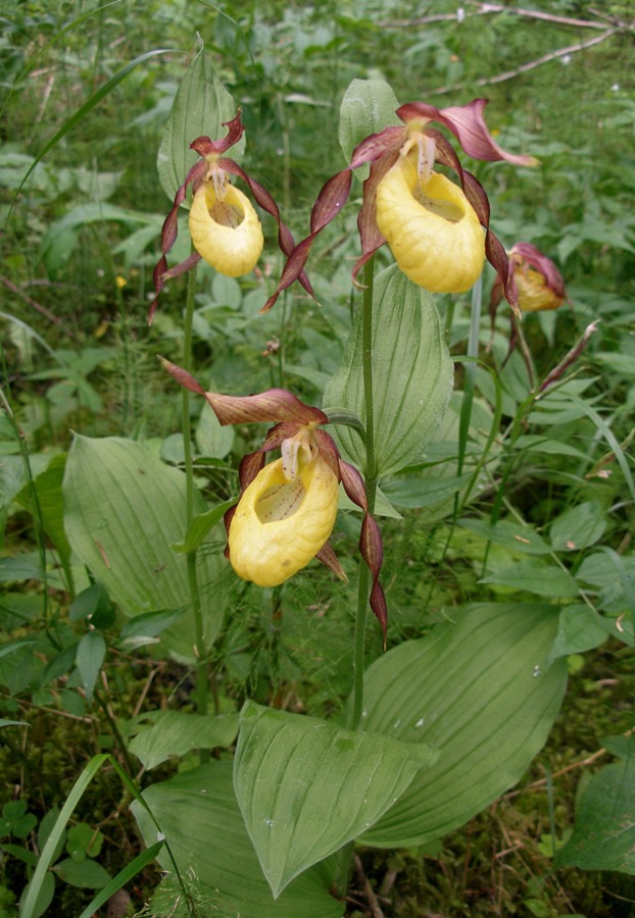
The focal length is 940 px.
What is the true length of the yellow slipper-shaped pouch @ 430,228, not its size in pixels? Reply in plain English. In real life, the yellow slipper-shaped pouch @ 430,228 is about 0.036 metres long.
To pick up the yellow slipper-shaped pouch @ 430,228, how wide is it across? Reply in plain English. For the yellow slipper-shaped pouch @ 430,228, the width is 0.023 metres.
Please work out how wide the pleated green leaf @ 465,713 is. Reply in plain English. The pleated green leaf @ 465,713 is approximately 0.060 metres in width.
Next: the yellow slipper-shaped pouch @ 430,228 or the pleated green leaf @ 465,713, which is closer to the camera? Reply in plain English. Between the yellow slipper-shaped pouch @ 430,228 and the pleated green leaf @ 465,713, the one closer to the camera is the yellow slipper-shaped pouch.
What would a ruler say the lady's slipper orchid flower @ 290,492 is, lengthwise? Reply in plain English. Lengthwise, the lady's slipper orchid flower @ 290,492 comes in at around 0.094 metres.
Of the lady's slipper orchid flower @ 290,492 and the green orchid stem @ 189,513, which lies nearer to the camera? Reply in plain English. The lady's slipper orchid flower @ 290,492 and the green orchid stem @ 189,513 differ in depth, and the closer of them is the lady's slipper orchid flower.
